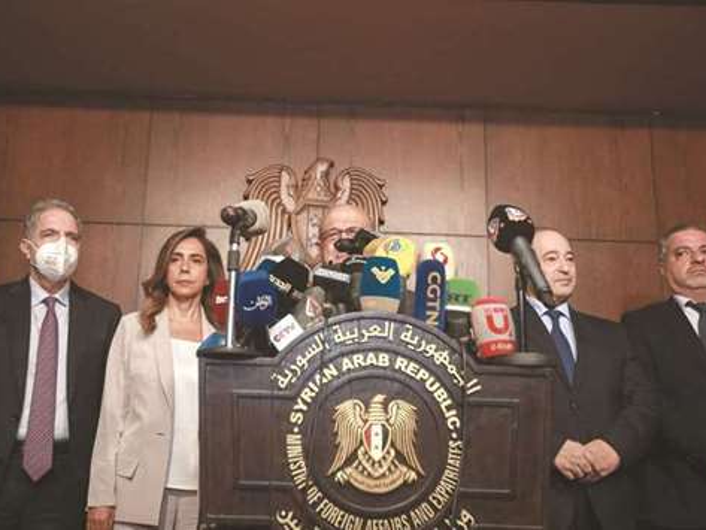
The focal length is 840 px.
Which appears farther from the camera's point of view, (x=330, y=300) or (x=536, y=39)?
(x=536, y=39)

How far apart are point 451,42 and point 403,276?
1913 millimetres

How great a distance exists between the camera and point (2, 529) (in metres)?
2.64

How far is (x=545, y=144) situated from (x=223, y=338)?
2.77 meters

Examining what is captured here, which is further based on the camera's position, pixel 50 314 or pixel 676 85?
pixel 676 85

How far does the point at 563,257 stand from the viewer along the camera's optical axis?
3129 millimetres

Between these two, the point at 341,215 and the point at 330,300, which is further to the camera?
the point at 341,215

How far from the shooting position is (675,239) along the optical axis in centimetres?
343

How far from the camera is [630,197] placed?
4.43 m

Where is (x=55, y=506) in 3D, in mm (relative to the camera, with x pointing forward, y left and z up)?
(2717, 977, -795)

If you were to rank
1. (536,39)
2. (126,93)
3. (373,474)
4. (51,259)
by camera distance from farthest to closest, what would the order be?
(126,93)
(536,39)
(51,259)
(373,474)

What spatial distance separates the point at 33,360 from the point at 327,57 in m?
1.94

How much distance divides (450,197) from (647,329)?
1.43m

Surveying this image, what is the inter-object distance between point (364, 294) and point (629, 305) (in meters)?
2.72

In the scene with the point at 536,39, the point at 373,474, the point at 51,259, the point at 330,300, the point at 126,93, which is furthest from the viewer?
the point at 126,93

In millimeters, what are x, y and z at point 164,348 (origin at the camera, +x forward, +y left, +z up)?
(2830, 642, -285)

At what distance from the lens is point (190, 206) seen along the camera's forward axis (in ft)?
14.0

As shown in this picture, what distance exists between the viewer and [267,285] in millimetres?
1961

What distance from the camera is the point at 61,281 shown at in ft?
9.76

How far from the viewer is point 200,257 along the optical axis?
10.1ft

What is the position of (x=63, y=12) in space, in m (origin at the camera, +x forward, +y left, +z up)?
(3.53, 1.24, 1.08)

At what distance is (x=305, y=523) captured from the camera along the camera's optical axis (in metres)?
1.78

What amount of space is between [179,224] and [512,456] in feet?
9.06
